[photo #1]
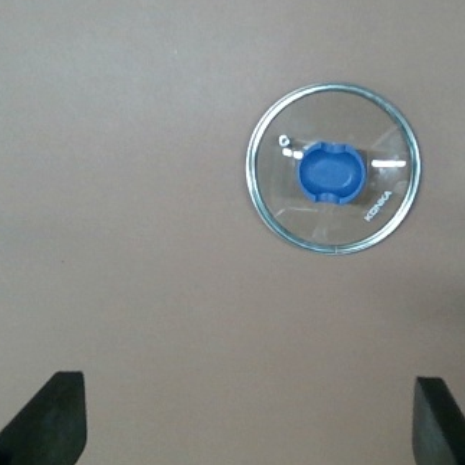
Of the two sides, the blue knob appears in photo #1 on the right.
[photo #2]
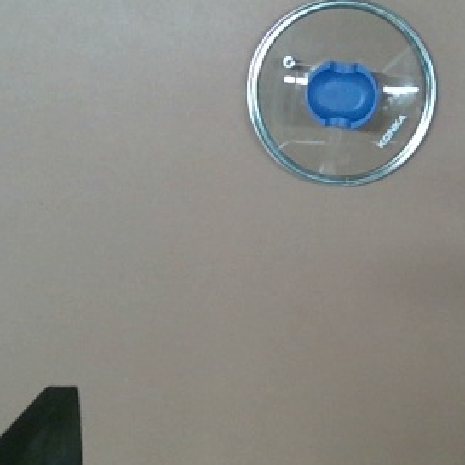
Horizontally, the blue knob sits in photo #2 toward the right.
